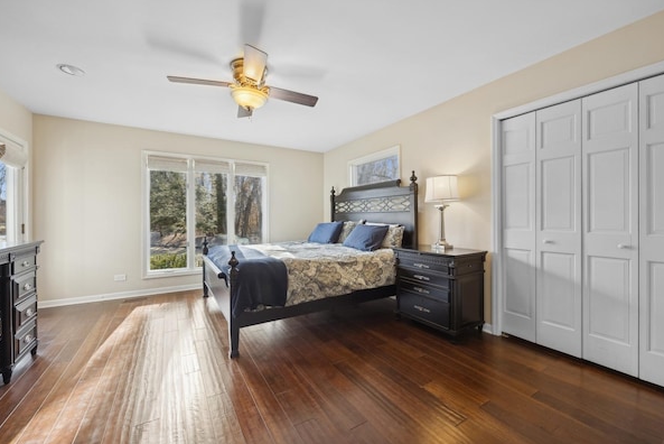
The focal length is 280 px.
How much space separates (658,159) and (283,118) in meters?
3.68

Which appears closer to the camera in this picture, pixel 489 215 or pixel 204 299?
pixel 489 215

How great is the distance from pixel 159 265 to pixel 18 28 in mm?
3294

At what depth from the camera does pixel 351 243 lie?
3842 mm

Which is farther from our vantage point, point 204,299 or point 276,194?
point 276,194

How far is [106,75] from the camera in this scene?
2.64 metres

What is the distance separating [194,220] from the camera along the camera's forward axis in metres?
4.65

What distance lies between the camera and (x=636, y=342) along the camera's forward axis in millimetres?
2050

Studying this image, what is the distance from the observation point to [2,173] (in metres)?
3.15

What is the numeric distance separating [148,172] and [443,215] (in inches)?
173

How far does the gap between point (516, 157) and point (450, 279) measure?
135 centimetres

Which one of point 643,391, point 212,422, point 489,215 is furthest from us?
point 489,215

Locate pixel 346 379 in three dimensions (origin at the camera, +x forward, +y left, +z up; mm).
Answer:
(2079, -108, -1170)

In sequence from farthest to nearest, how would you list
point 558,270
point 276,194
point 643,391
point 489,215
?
point 276,194, point 489,215, point 558,270, point 643,391

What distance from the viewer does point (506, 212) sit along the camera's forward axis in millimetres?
2814

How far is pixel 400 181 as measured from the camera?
3.95m

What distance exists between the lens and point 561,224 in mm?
2435

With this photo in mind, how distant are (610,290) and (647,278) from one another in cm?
23

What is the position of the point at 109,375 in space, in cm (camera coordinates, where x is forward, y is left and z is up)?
(211, 170, -117)

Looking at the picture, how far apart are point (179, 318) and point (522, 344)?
12.0 feet

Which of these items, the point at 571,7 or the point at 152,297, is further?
the point at 152,297

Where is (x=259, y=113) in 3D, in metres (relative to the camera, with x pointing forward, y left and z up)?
(3.70, 0.98, 1.46)

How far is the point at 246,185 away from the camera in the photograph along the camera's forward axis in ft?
16.9
